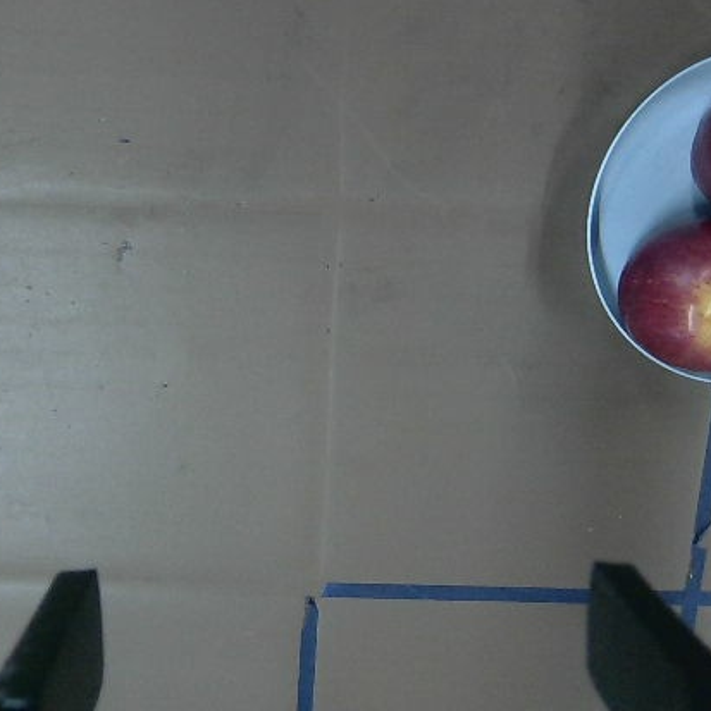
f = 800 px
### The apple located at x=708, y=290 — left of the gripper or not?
no

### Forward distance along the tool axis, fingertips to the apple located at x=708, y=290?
9.1 in

